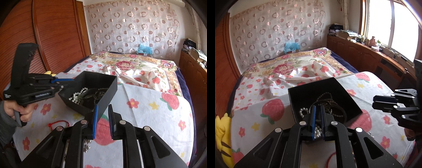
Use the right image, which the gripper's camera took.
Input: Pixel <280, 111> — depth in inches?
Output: 7.7 in
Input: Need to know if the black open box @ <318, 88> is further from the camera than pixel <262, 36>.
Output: no
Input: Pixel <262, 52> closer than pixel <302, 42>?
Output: yes
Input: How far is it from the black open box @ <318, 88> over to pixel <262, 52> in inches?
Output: 74.8 in
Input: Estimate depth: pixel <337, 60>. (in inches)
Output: 41.4 in
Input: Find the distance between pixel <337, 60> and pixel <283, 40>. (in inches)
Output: 53.0 in
